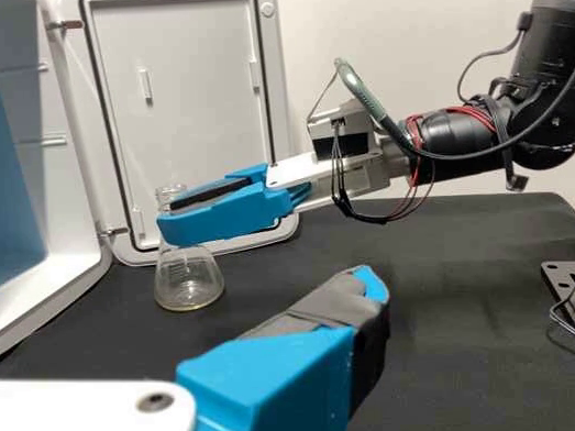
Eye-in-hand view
Question: What's the z-distance of the door @ (179, 99) from the camera?
Answer: about 24.7 inches

Question: The spot at pixel (555, 309) or the flask @ (187, 269): which one is nearer the camera?
Answer: the spot at pixel (555, 309)

Question: Is distance camera to the spot at pixel (37, 110) smaller than 45 inches? True or false?
Answer: true

Question: Give an estimate of the distance between the flask @ (187, 269) and the door @ (179, 99).
Answer: about 9.0 inches

Question: Which one is less deep in the scene, the spot at pixel (473, 360) or the spot at pixel (139, 108)?
Answer: the spot at pixel (473, 360)

Question: What's the camera depth reading for the spot at pixel (77, 300)?
Answer: about 22.6 inches

